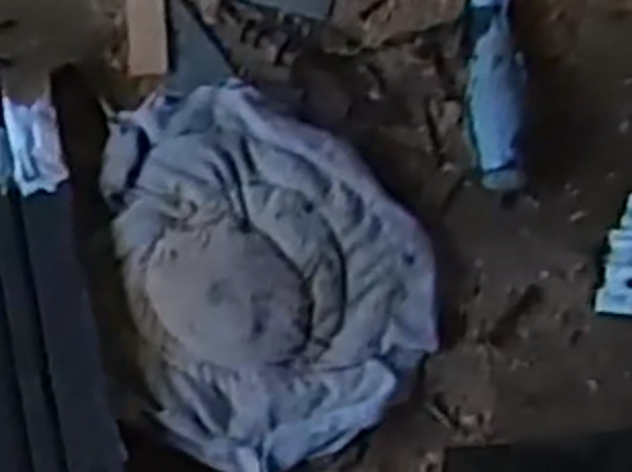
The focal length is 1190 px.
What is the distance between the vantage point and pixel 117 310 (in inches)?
21.37

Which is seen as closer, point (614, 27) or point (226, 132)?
point (226, 132)

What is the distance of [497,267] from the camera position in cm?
58.3

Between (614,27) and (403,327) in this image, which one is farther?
(614,27)

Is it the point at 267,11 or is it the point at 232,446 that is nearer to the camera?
the point at 232,446

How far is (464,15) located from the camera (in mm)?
613

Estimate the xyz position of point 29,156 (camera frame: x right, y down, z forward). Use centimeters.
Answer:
(-13.3, -3.7, 54.7)

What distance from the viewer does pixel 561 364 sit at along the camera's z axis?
562mm

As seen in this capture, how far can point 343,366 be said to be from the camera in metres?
0.55

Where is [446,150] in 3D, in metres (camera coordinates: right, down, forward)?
(0.063, -0.042, 0.596)

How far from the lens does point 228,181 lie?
0.57m

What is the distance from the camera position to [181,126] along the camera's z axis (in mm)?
573

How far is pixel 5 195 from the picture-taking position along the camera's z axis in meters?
0.54

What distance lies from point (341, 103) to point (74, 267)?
15.7cm

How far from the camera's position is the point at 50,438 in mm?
500

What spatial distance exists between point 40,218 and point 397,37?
204 millimetres

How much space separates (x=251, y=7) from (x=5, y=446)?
25.9 centimetres

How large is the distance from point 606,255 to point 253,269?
0.17 meters

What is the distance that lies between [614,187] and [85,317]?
0.26 meters

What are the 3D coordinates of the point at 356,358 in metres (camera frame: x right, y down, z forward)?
(0.018, 0.056, 0.549)

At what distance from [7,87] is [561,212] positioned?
10.77 inches
